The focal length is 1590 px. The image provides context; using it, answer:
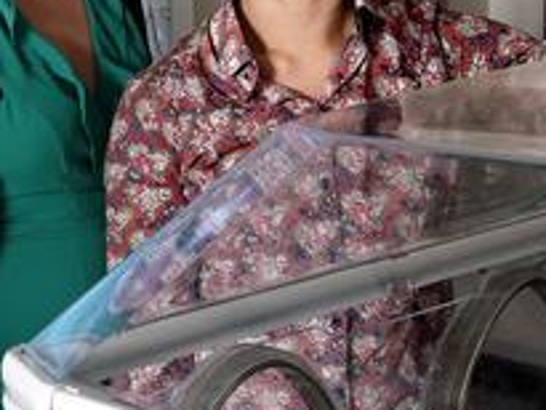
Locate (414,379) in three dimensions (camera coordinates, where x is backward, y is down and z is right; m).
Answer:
(-1.10, 0.12, 0.09)

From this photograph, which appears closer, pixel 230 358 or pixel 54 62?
pixel 230 358

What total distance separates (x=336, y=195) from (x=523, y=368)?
176 mm

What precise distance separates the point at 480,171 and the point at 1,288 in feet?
1.77

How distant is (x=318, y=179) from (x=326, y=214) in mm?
25

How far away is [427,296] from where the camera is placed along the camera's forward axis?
1119 mm

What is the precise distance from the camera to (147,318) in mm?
1031

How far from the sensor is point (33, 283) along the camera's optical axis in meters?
1.42

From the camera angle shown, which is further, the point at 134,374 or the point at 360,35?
the point at 360,35

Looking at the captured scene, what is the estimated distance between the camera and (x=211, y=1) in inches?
102

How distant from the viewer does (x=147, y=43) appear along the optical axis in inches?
63.8

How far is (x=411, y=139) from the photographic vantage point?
107 centimetres

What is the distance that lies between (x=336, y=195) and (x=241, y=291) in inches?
4.3

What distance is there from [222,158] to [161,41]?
1.25 metres

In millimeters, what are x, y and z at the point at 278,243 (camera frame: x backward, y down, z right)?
(-1122, 27, 3)

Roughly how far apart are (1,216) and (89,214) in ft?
0.29

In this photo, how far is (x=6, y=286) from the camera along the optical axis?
4.62 feet

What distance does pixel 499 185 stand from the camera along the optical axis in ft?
3.40

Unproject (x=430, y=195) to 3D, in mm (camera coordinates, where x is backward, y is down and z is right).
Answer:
(-1082, -6, 104)

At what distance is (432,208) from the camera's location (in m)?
1.09
